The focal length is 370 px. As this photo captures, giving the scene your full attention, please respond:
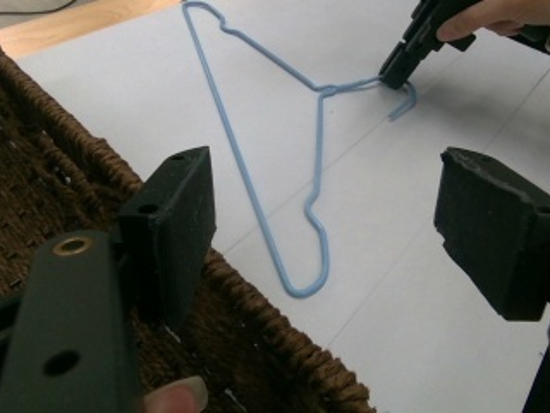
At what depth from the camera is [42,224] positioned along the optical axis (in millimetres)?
259

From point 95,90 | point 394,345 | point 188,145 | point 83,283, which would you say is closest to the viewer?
point 83,283

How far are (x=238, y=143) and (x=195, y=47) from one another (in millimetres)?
155

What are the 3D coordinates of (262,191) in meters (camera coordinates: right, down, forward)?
(-0.009, -0.011, 0.295)

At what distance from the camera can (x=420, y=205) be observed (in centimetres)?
29.7

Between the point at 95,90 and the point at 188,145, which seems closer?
the point at 188,145

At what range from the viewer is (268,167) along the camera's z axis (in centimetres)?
31.1

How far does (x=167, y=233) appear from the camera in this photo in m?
0.080

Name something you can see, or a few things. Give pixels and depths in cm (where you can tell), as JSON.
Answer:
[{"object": "hanger", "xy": [255, 198]}, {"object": "brown wicker basket", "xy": [42, 172], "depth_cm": 23.1}]

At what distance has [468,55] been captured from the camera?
0.442m

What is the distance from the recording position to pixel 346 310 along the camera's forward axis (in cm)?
24.0

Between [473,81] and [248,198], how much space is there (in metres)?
0.306

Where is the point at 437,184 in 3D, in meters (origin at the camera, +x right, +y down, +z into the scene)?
(0.140, -0.019, 0.312)

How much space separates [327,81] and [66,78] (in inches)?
9.90

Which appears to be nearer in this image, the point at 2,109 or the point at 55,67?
the point at 2,109

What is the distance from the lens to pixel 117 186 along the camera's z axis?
5.95 inches

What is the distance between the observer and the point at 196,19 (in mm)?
444

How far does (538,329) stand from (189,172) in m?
0.261
